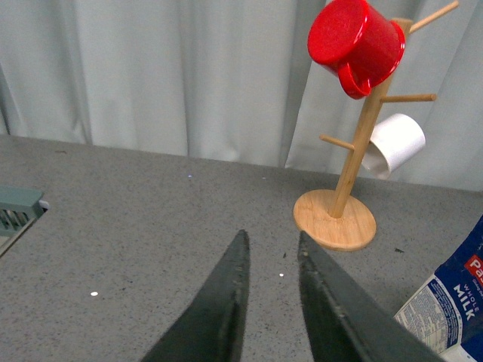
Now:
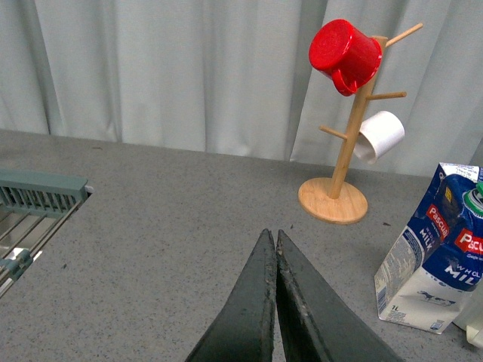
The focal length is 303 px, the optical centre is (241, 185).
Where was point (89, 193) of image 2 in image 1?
[45, 209]
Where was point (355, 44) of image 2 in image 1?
[370, 29]
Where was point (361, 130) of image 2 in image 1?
[371, 138]
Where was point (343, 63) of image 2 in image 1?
[354, 55]
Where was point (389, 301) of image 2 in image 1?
out of view
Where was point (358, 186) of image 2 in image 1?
[365, 200]
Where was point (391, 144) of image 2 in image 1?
[408, 155]
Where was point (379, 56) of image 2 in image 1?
[402, 46]
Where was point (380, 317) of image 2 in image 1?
out of view
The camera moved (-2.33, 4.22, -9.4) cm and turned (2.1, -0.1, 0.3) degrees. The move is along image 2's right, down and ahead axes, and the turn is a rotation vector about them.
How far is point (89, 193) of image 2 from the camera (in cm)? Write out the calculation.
Match in image 1: (45, 209)
Lens distortion: small
With the camera's turn undone = (45, 209) rotated by (-2.1, 0.1, -0.3) degrees = (45, 221)
Parallax in x = 45 - 89 = -44 px
Pixels from centre = 45 - 241 = -196 px
Depth = (focal length * move right - pixels from centre * move ahead) / parallax = (303 * (-2.33) - (-196) * (-9.4)) / (-44) = (-705.99 - 1842.4) / (-44) = -2548.39 / (-44) = 57.9 cm
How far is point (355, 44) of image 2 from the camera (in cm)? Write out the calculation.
Match in image 1: (370, 29)
Lens distortion: small
With the camera's turn undone = (370, 29) rotated by (-2.1, 0.1, -0.3) degrees = (368, 42)
Parallax in x = 368 - 355 = 13 px
Pixels from centre = 368 - 241 = 127 px
Depth = (focal length * move right - pixels from centre * move ahead) / parallax = (303 * (-2.33) - 127 * (-9.4)) / 13 = (-705.99 - (-1193.8)) / 13 = 487.81 / 13 = 37.5 cm
